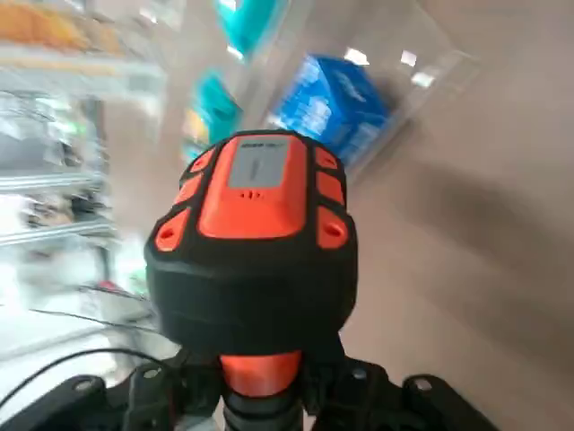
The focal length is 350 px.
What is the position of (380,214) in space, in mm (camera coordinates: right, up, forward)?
(88, 5, 338)

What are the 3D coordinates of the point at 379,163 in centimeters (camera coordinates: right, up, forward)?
(8.5, 5.2, 32.9)

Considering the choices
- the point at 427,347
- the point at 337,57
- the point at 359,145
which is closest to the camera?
the point at 359,145

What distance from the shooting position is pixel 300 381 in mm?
115

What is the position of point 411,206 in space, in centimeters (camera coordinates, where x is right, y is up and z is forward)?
(10.8, 1.2, 30.9)

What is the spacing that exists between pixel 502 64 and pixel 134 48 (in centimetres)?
31.8

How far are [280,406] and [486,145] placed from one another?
23.0 cm

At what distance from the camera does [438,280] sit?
29.8 cm

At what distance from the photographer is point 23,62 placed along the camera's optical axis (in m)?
0.273

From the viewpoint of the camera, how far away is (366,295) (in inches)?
14.62

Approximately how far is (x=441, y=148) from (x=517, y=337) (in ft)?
0.498

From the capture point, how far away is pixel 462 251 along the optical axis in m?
0.276

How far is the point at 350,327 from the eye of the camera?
1.310 feet

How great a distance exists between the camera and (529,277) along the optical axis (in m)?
0.239

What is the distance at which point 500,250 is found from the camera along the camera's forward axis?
0.252 meters

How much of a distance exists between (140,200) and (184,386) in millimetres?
940

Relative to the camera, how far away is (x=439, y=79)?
26.9 cm

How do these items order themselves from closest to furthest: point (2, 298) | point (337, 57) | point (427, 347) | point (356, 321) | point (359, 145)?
1. point (359, 145)
2. point (427, 347)
3. point (337, 57)
4. point (356, 321)
5. point (2, 298)

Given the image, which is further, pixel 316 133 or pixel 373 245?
pixel 373 245

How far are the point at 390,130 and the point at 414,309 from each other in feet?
0.540

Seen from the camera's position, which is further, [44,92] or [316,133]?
[44,92]

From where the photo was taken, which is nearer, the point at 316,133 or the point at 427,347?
the point at 316,133

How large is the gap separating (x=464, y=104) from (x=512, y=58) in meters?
0.040
